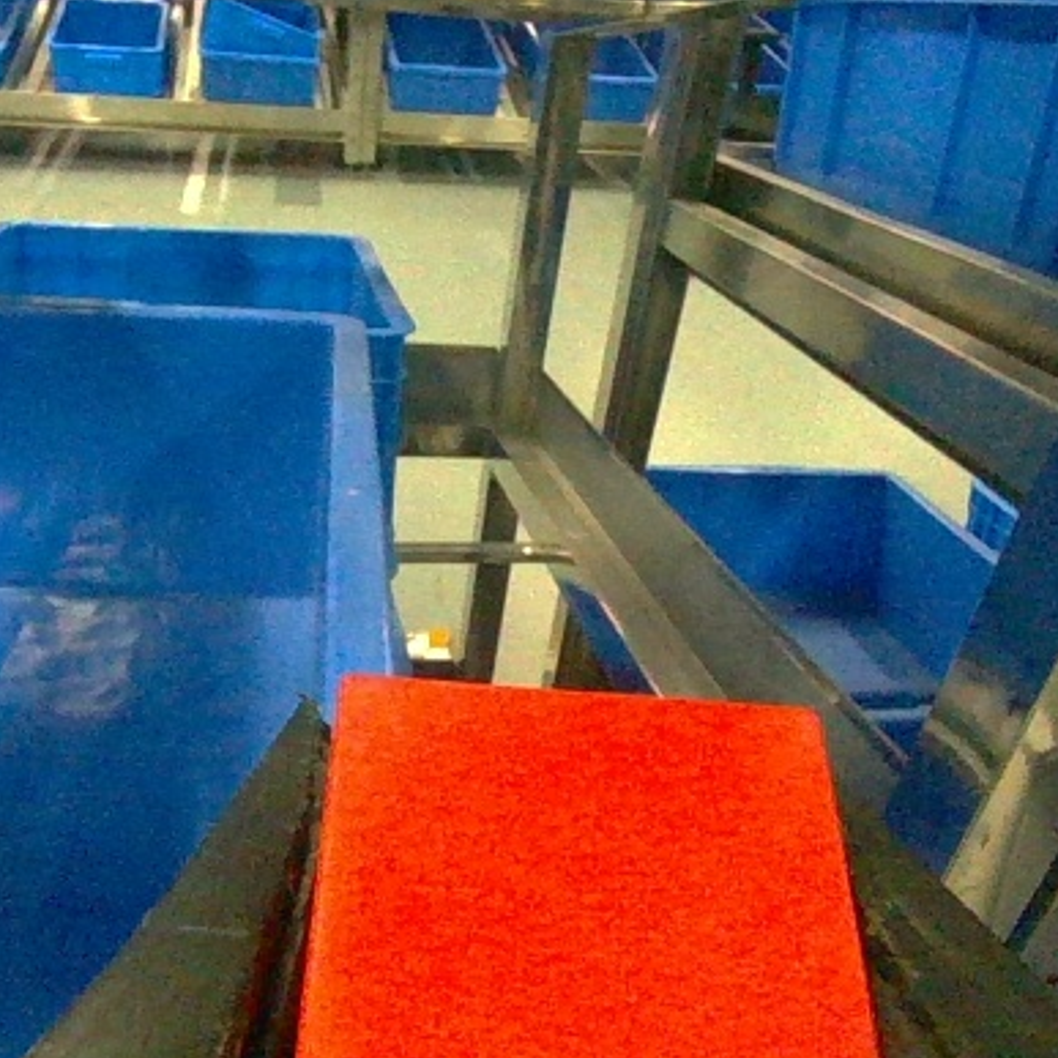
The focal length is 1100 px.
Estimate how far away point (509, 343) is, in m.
1.033
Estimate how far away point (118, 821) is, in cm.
46.9
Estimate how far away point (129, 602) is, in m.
0.617
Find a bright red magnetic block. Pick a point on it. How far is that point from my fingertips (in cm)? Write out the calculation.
Where the fingertips would meet: pixel (528, 741), depth ≈ 10.1 cm
Bright red magnetic block: pixel (586, 919), depth ≈ 7.0 cm
Ahead = object depth - fingertip depth = 7.0 - 10.1 = -3.1 cm
Right of the fingertips ≈ 0.1 cm
Down from the fingertips ≈ 0.4 cm
Total distance = √(ahead² + right² + down²) = √((-3.1)² + 0.1² + 0.4²) = 3.1 cm
